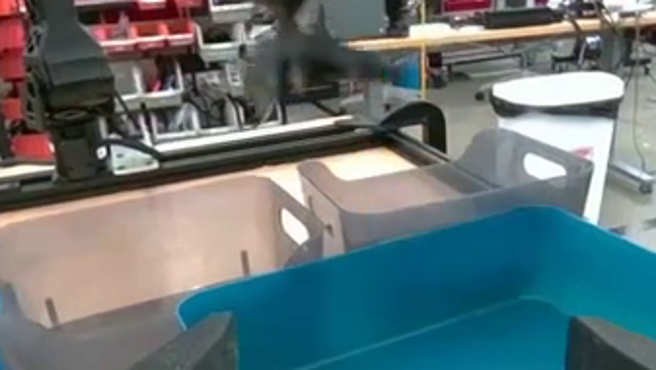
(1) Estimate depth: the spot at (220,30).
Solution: 2.28m
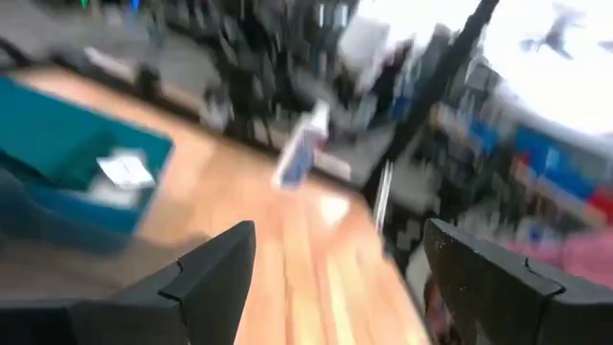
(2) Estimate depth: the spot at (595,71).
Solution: 2.20m
